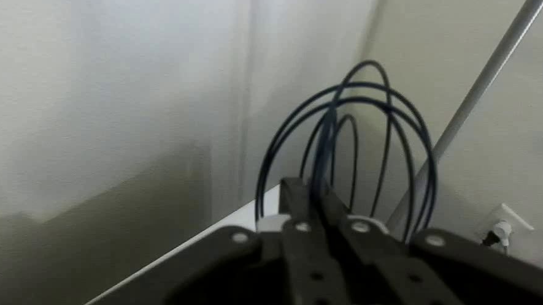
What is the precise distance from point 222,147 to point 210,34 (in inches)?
11.81

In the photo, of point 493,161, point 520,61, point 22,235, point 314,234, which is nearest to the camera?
point 314,234

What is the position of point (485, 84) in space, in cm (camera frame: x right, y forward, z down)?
(21.8, 48.9, -7.0)

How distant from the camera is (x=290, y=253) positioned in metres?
0.110

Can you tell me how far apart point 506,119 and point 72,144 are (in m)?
0.733

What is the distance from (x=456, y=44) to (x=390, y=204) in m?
0.479

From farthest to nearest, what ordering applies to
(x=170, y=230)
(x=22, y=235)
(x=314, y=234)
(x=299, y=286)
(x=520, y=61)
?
1. (x=170, y=230)
2. (x=520, y=61)
3. (x=22, y=235)
4. (x=314, y=234)
5. (x=299, y=286)

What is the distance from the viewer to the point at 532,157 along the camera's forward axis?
829 millimetres

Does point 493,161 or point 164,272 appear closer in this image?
point 164,272

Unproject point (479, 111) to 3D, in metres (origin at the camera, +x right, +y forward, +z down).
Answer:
(0.380, 0.872, -0.075)

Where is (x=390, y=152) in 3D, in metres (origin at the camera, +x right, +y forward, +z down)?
(0.283, 1.116, 0.000)

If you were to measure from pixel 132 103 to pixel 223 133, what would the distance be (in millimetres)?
254

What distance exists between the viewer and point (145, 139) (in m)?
0.750

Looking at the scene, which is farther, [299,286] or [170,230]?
[170,230]

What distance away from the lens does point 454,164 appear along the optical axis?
0.972 metres

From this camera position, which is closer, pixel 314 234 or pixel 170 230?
pixel 314 234

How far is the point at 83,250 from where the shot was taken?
0.846 meters

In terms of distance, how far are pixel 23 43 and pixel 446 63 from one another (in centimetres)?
73.0

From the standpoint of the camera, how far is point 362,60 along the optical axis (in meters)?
1.062

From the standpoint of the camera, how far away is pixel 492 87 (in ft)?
2.717

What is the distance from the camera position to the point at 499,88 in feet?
2.694

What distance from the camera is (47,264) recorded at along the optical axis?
799 mm
